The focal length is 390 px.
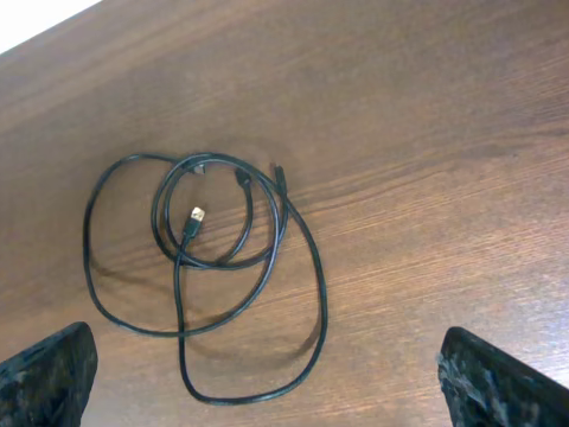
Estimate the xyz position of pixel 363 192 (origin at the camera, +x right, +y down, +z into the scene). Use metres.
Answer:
(0.076, -0.020, 0.377)

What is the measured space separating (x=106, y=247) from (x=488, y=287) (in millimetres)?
401

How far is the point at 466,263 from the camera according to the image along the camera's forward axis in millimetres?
338

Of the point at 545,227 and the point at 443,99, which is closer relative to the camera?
the point at 545,227

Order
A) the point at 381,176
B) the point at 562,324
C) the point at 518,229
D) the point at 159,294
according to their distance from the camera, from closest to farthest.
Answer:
1. the point at 562,324
2. the point at 518,229
3. the point at 381,176
4. the point at 159,294

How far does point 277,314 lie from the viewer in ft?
1.219

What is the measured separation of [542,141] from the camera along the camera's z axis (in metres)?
0.346

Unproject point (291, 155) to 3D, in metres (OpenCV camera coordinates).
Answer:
(0.006, -0.061, 0.409)

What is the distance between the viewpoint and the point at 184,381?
1.244 feet

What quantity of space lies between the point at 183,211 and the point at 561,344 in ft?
1.201

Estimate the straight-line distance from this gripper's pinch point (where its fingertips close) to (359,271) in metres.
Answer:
0.277

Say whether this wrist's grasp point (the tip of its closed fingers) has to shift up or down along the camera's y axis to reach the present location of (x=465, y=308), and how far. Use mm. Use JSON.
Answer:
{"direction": "down", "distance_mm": 46}

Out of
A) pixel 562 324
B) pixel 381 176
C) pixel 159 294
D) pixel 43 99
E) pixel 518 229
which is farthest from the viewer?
pixel 43 99

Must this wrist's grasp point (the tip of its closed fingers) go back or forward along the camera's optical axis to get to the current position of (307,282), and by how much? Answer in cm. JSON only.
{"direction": "forward", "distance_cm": 27.6}

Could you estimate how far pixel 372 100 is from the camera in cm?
39.8

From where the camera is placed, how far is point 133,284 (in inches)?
16.69

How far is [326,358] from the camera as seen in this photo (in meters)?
0.350

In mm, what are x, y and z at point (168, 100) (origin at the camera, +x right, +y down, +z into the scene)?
(-145, -142, 474)

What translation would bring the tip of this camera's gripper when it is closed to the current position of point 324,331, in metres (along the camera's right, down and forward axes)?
(0.040, 0.074, 0.260)

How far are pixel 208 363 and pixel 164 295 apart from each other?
86 millimetres

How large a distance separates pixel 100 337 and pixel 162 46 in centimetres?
37.0

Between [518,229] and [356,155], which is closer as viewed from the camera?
[518,229]

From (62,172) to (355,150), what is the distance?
38.0 centimetres

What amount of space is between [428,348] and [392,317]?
0.121ft

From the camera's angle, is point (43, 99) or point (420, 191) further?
point (43, 99)

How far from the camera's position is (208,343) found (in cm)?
38.4

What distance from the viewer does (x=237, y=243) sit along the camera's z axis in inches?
15.74
